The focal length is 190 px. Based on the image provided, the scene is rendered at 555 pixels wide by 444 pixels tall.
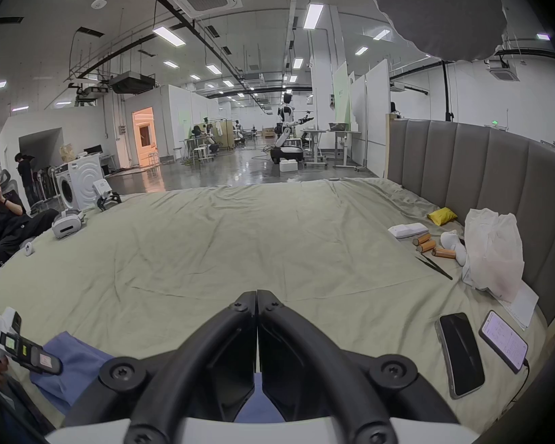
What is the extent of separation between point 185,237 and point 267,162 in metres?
4.072

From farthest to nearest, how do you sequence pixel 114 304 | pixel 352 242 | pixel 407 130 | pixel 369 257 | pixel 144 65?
pixel 144 65 > pixel 407 130 > pixel 352 242 > pixel 369 257 > pixel 114 304

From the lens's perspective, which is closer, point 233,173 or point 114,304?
point 114,304

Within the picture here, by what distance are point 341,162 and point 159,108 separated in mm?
6384

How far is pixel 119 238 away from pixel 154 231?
14.3 centimetres

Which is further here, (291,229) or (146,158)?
(146,158)

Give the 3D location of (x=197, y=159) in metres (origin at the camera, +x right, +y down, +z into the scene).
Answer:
(-2.459, -1.922, 5.410)

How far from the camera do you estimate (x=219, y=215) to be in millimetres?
682

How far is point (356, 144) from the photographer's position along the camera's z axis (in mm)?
3566

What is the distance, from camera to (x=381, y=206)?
0.678m

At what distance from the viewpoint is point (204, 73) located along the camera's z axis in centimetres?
552.9

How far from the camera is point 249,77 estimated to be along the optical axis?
19.315 feet

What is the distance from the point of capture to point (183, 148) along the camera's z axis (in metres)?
6.081

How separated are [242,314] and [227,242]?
0.457 m

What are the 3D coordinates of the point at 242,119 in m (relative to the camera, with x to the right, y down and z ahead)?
(-1.215, -3.731, 6.247)

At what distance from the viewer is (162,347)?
23.1 centimetres

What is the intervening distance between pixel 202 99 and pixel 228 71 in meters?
1.534

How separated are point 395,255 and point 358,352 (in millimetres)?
284

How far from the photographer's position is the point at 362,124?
3090 mm

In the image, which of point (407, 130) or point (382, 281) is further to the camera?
point (407, 130)

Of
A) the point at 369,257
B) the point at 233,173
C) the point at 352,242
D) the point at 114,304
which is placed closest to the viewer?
the point at 114,304

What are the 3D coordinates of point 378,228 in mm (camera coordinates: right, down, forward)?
(313, 22, 545)

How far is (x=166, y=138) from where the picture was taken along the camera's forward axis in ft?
18.672
